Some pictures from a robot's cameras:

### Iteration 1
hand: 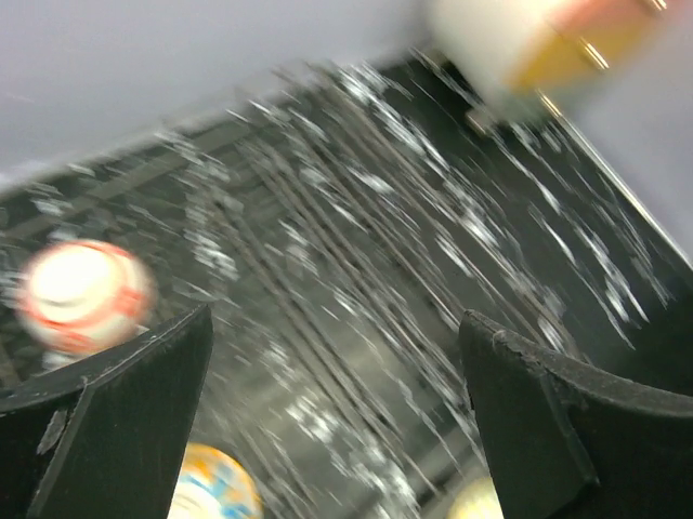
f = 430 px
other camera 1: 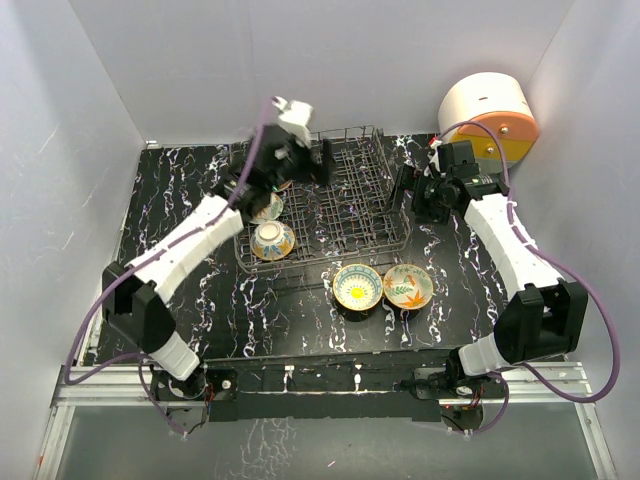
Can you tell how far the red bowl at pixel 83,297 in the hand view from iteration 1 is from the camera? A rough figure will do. ~34 centimeters
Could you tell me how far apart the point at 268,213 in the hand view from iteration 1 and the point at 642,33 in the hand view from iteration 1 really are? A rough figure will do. ~52 centimeters

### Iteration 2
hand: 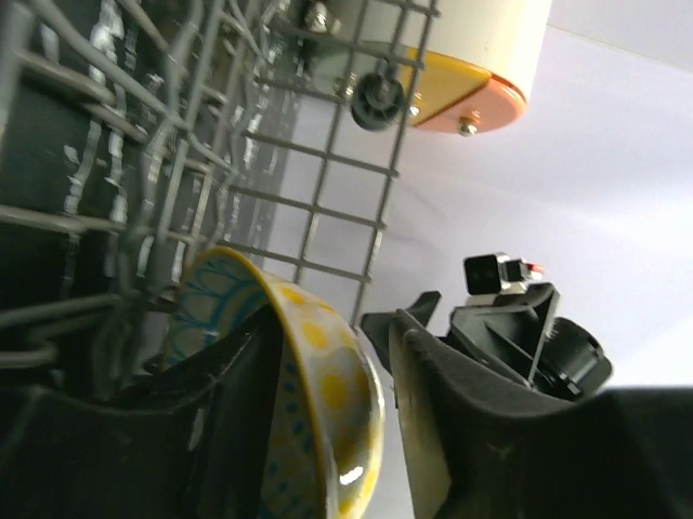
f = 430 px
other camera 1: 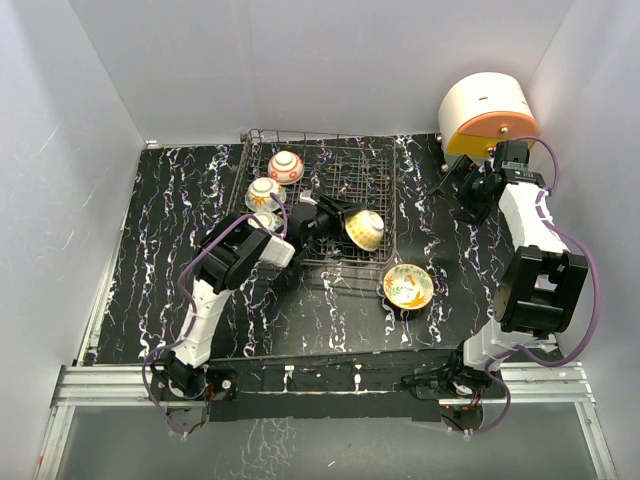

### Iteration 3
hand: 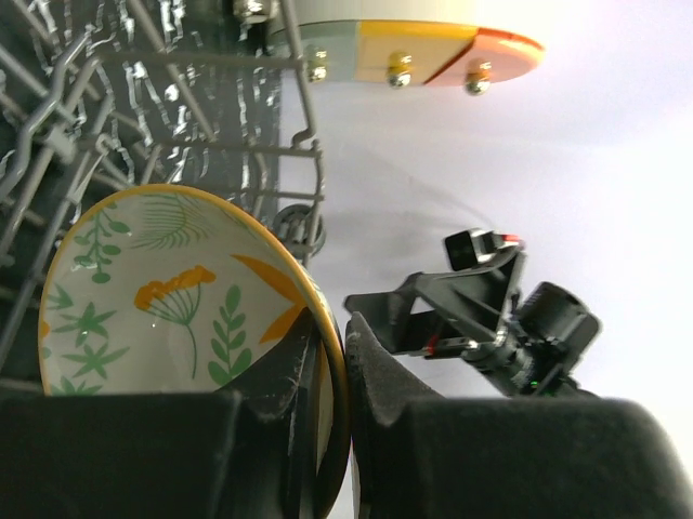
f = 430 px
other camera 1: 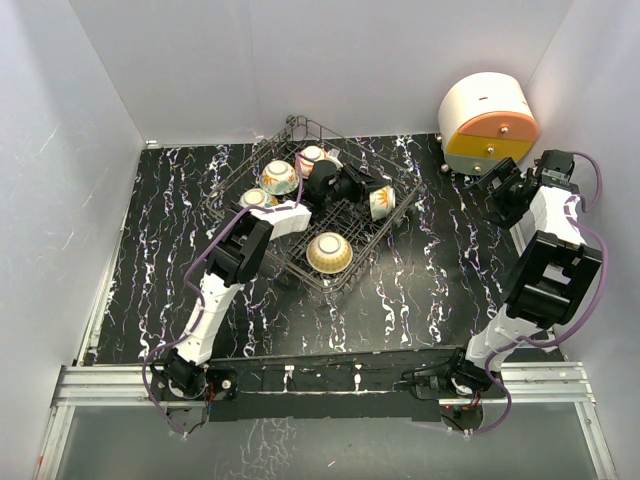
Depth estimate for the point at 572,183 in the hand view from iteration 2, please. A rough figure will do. ~62 centimeters
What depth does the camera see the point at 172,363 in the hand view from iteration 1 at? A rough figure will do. ~11 centimeters
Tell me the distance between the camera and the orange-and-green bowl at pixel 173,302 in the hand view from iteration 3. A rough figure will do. ~17 centimeters
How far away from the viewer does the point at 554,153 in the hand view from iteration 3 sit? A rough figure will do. ~50 centimeters
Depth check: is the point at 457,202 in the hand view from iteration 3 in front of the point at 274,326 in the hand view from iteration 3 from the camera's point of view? No
